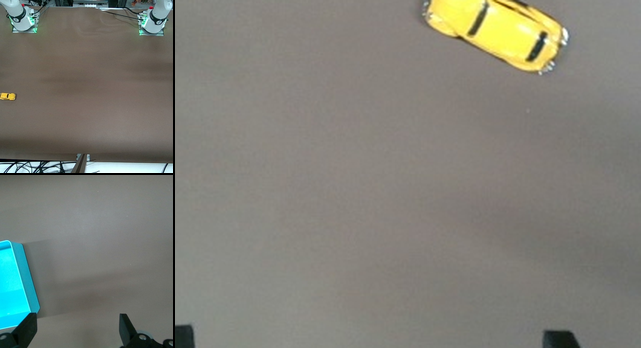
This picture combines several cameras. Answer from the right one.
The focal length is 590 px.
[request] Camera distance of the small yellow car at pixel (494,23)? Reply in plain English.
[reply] It's roughly 43.1 cm from the lens.
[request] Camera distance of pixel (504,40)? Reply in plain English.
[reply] It's roughly 43.6 cm from the lens.
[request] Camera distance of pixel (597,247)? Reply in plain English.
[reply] It's roughly 53.9 cm from the lens.
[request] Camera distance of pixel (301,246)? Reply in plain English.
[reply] It's roughly 55.6 cm from the lens.
